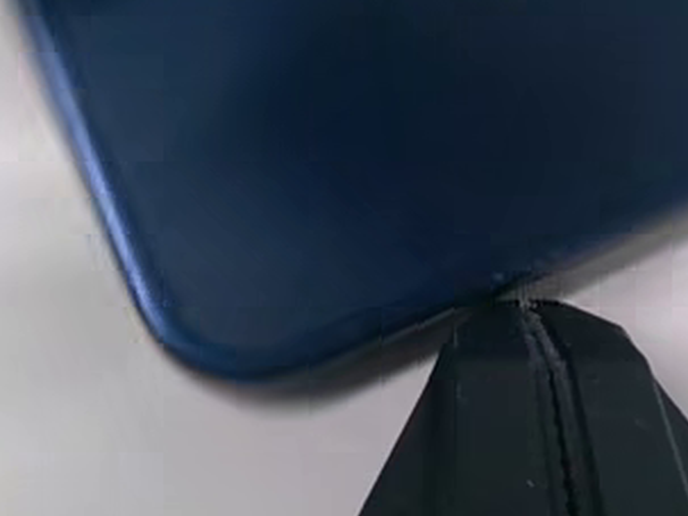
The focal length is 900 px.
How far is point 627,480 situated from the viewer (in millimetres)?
63

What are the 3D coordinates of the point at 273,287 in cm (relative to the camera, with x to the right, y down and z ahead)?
(-0.7, 0.3, 9.4)

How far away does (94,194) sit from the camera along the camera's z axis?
99 millimetres

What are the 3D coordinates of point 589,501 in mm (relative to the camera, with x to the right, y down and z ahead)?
(17, 17, 62)

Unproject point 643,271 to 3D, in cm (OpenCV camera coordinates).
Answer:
(3.6, 0.2, 10.3)

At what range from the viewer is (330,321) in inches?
3.64

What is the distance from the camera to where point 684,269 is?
0.104m

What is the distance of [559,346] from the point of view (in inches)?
3.01

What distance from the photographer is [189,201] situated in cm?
9.6

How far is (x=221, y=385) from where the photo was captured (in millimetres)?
101

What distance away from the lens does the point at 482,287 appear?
0.093m

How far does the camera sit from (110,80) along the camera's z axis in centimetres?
10.0
